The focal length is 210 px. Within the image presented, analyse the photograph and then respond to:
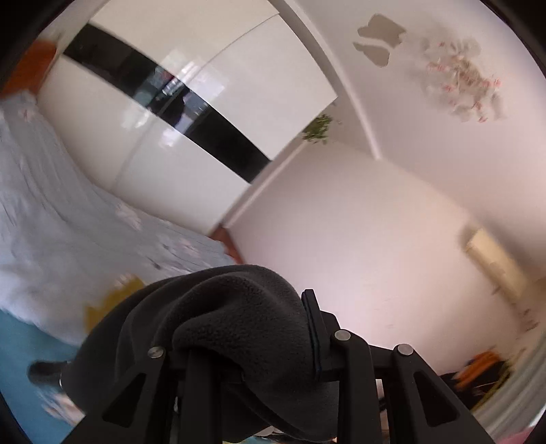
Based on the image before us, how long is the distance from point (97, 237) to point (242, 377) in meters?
0.893

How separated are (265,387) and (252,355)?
1.7 cm

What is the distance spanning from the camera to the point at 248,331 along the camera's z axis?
7.1 centimetres

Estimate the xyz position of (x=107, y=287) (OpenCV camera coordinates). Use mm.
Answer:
(-551, 195, 526)

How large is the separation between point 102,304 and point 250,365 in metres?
0.681

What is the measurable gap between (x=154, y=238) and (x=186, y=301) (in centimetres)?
101.4

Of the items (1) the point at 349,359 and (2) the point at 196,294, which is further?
(2) the point at 196,294

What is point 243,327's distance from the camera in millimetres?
71

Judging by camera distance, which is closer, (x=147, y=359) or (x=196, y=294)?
(x=147, y=359)

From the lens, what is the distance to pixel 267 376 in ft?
0.212

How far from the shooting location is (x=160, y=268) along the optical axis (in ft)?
2.680

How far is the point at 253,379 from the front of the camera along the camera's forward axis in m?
0.065

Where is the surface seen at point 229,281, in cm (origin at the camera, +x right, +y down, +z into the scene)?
(-1.8, 2.2, 8.6)

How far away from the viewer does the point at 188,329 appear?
68 millimetres

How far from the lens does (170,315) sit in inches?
3.17

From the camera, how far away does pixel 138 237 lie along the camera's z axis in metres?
0.843

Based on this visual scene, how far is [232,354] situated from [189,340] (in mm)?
17

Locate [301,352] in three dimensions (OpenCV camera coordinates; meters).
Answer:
(0.011, 0.047, 0.070)

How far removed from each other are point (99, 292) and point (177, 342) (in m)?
0.684

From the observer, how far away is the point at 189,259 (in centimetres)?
101.8
